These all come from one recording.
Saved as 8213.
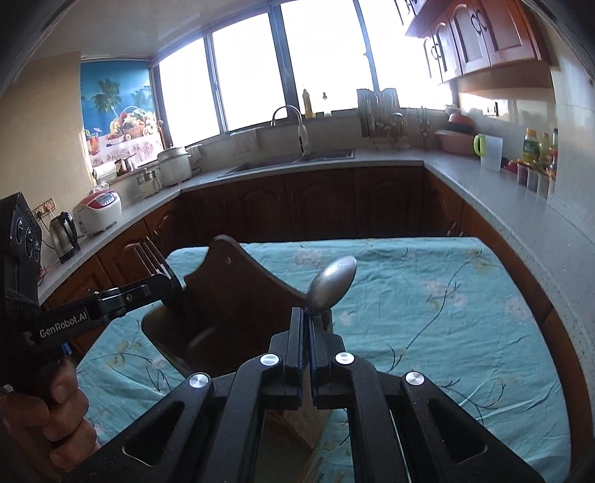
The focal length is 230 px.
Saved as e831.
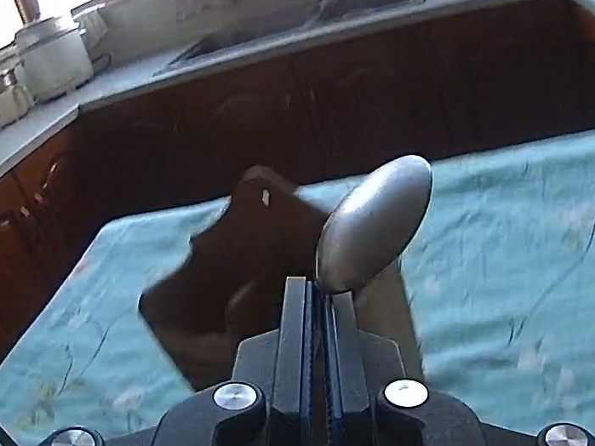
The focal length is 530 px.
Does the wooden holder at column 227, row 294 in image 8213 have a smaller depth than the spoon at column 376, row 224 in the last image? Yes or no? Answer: no
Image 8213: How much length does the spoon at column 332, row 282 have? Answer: 1.5 inches
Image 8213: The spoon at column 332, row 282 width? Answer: 0.7 inches
